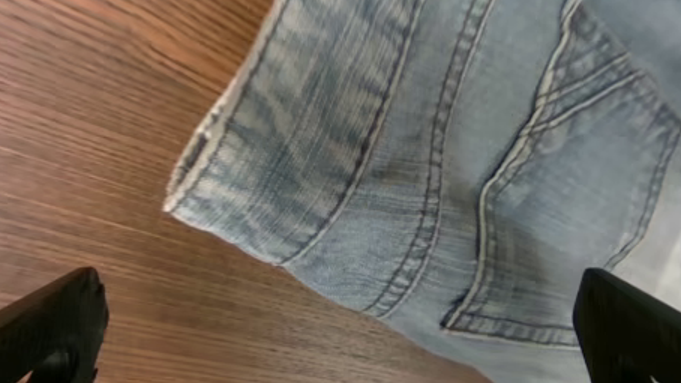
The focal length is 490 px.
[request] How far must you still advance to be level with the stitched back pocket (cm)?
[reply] 9.8
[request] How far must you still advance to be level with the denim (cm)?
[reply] 8.6
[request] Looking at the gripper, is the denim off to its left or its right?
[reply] right
